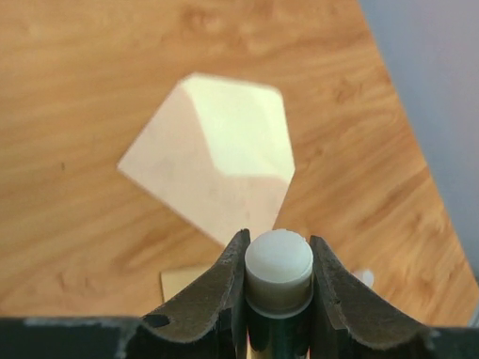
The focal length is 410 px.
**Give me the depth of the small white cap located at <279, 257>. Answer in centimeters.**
10.6

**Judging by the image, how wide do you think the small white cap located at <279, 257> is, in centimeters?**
1.7

